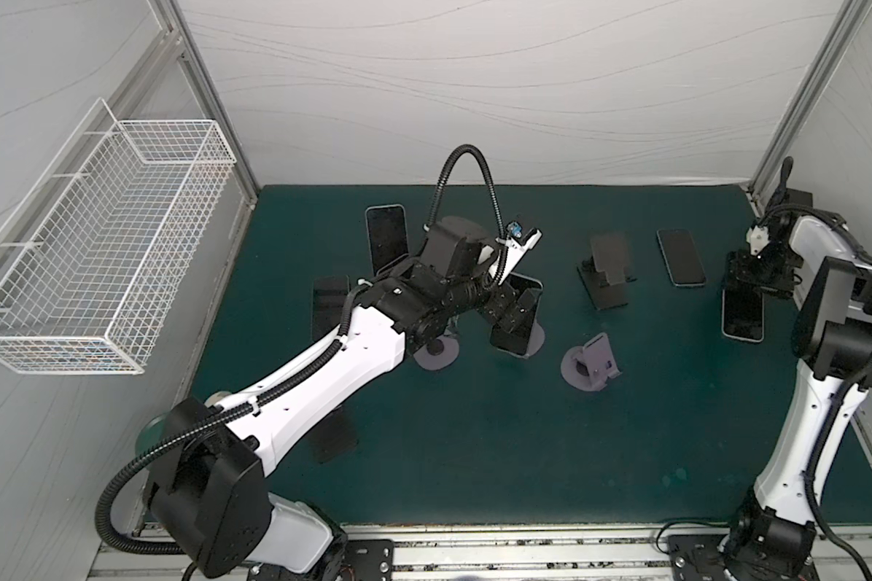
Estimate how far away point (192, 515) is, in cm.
43.1
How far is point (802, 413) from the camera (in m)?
0.635
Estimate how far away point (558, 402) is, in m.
0.935
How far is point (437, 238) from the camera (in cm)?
60.4
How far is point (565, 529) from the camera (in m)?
0.798
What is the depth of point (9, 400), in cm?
62.5
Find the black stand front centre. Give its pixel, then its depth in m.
(337, 434), 0.873 m
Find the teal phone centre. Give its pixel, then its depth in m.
(506, 332), 0.732 m
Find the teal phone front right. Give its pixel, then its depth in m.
(682, 254), 1.119 m
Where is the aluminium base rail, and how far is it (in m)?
(536, 568), 0.766 m
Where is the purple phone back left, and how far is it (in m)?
(385, 222), 0.979 m
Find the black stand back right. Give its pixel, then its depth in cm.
(605, 279), 99.5 cm
